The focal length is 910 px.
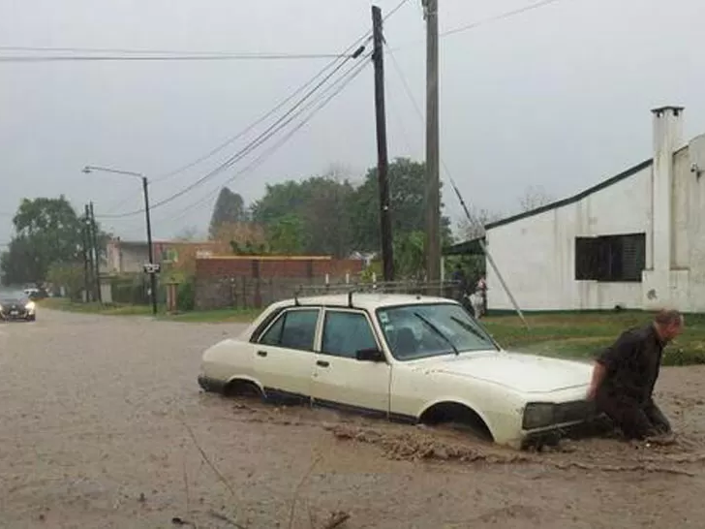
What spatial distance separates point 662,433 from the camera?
23.8 ft

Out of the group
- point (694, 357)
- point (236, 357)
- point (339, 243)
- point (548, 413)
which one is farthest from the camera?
point (339, 243)

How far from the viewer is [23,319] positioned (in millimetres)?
40969

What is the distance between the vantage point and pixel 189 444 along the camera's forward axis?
7968 mm

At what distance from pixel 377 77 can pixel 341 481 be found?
13268 mm

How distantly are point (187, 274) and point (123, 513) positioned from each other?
1745 inches

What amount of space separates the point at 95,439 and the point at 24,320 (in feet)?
113

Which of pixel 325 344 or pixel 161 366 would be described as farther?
pixel 161 366

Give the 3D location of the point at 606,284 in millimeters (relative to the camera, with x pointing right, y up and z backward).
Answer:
(7025, -548, -25063)

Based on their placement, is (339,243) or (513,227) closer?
(513,227)

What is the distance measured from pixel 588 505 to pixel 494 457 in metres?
1.02

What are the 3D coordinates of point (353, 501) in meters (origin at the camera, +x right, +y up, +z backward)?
(0.01, -1.52, -5.81)

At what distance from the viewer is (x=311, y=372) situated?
851 cm

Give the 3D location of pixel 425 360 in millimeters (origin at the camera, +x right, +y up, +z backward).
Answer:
(620, -817, -7690)

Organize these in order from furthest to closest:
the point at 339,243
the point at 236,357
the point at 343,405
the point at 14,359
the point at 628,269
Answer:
the point at 339,243 > the point at 628,269 > the point at 14,359 > the point at 236,357 > the point at 343,405

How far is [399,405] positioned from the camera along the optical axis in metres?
7.55

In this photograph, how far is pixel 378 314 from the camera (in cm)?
819

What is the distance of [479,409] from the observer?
22.8 feet

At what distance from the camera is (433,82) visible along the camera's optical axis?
15.8 meters

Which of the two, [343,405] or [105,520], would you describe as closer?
[105,520]

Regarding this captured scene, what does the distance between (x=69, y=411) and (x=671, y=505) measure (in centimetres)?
737

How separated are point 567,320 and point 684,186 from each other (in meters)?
4.44

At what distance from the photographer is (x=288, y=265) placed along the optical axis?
50227mm
